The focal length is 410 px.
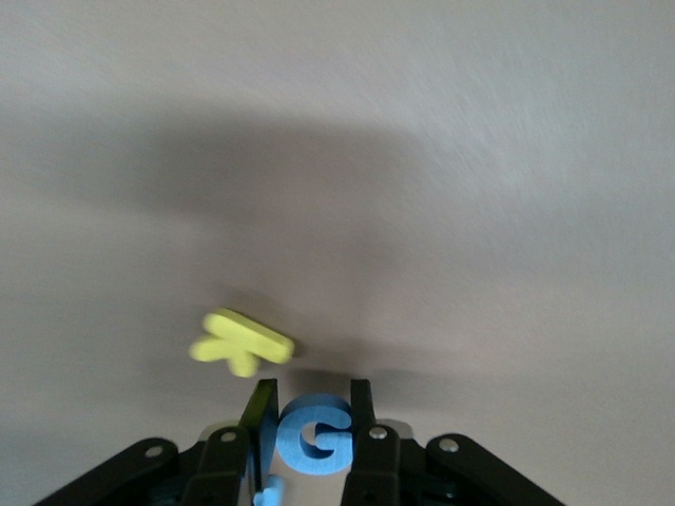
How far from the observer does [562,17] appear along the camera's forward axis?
13.1cm

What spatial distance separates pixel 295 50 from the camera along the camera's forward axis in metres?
0.136

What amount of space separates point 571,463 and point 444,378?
0.230 ft

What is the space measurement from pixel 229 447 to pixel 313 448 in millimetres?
53

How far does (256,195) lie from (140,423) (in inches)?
4.46

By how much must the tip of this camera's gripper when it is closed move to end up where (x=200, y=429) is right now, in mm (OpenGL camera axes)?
(-49, -16, -12)

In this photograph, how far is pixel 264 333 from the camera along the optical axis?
0.518 ft

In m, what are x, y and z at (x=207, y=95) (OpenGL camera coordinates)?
(-0.046, 0.055, -0.141)

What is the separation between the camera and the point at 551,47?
0.439 feet

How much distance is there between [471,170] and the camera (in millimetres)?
145

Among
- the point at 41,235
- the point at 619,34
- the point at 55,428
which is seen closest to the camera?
the point at 619,34

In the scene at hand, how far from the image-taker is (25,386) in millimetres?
173

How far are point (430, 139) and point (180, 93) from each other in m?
0.088

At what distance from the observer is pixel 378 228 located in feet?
0.495

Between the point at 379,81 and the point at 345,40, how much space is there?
0.017 m

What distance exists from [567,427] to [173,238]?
0.584ft

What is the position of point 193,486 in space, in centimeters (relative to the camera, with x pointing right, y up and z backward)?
(-3.2, -5.1, -8.9)

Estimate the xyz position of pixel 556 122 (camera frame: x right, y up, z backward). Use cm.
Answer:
(7.5, 4.6, -14.0)

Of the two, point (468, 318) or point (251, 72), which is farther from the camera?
point (468, 318)

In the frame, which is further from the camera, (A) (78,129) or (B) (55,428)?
(B) (55,428)

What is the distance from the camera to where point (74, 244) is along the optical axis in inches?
6.15

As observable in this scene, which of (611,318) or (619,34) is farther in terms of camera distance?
(611,318)

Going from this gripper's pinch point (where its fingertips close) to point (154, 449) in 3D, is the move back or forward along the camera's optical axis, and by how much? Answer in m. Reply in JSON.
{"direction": "back", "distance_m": 0.055}

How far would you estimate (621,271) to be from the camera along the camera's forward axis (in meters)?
0.152

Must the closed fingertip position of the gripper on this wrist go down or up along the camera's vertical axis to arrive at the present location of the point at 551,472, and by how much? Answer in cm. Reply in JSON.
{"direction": "down", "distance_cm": 3.5}

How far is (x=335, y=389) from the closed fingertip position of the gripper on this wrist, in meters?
0.011

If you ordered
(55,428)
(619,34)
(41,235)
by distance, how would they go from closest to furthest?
1. (619,34)
2. (41,235)
3. (55,428)
